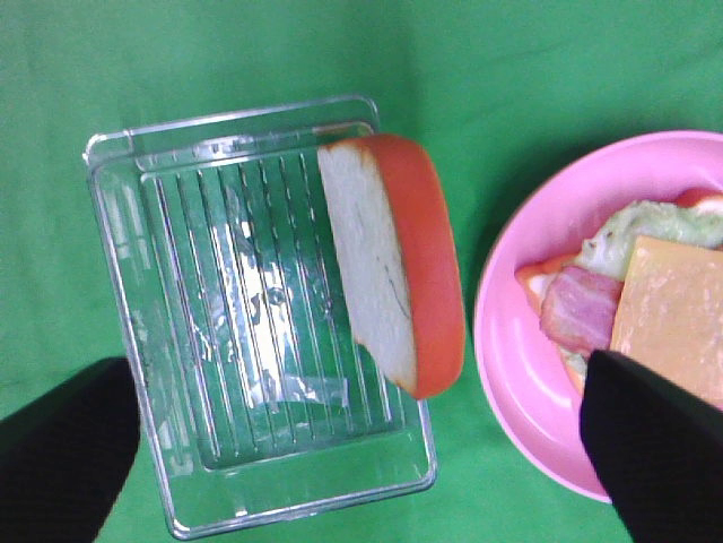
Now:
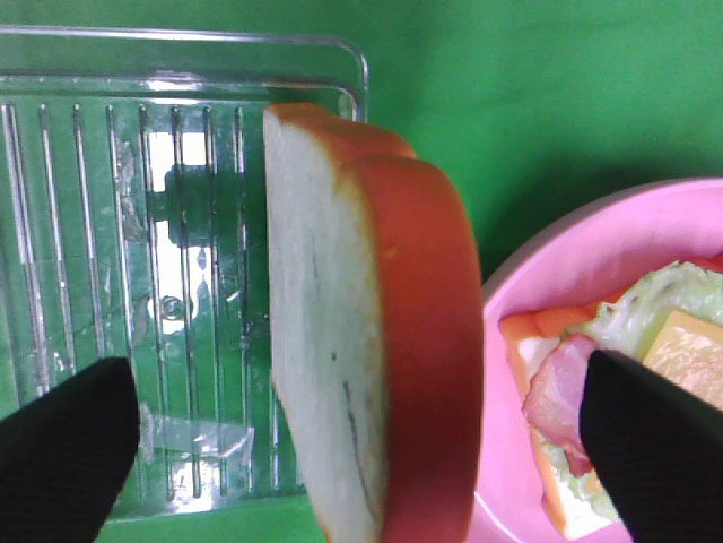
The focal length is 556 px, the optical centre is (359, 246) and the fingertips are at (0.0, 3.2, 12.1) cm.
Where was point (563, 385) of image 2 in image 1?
[567, 305]
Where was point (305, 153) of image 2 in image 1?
[343, 156]
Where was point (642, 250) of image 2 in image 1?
[615, 203]
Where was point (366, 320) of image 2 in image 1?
[385, 217]
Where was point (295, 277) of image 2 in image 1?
[353, 242]
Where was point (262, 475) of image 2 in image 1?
[359, 416]
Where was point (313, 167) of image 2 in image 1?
[349, 161]
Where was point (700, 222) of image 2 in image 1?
[655, 174]
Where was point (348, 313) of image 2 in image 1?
[378, 225]
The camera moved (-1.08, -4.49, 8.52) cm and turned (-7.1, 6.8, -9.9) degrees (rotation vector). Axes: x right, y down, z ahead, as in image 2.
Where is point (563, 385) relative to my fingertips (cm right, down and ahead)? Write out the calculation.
Match in image 1: (567, 305)
Lens distortion: small
Without the rotation = (567, 305) rotated by (7.1, -6.8, 9.9) degrees = (487, 263)
Parallax in y = 263 - 385 = -122 px
Pixels from centre = 263 - 246 = 17 px
Depth = (focal length * move down - pixels from centre * move ahead) / parallax = (556 * (-4.49) - 17 * 8.52) / (-122) = (-2496.44 - 144.84) / (-122) = -2641.28 / (-122) = 21.6 cm
Right of the camera ≈ 7.8 cm
Down from the camera ≈ 5.3 cm
Offset = (right, down, depth) - fingertips = (7.8, 5.3, 21.6) - (0.0, 3.2, 12.1) = (7.8, 2.1, 9.5) cm
Would closing now pinch that exact spot? no
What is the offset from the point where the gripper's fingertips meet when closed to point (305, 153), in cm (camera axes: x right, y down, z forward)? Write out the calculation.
Match in image 1: (343, 156)
Lens distortion: small
Without the rotation = (343, 156) rotated by (7.1, -6.8, 9.9) degrees = (298, 75)
Parallax in y = 75 - 153 = -78 px
Pixels from centre = 75 - 246 = -171 px
Depth = (focal length * move down - pixels from centre * move ahead) / parallax = (556 * (-4.49) - (-171) * 8.52) / (-78) = (-2496.44 - (-1456.92)) / (-78) = -1039.52 / (-78) = 13.3 cm
Right of the camera = (x - centre x) * depth / focal length = (305 - 359) * 13.3 / 556 = -1.3 cm
Down from the camera = (y - centre y) * depth / focal length = (153 - 246) * 13.3 / 556 = -2.2 cm
Offset = (right, down, depth) - fingertips = (-1.3, -2.2, 13.3) - (0.0, 3.2, 12.1) = (-1.3, -5.4, 1.2) cm
Would closing now pinch that exact spot? no
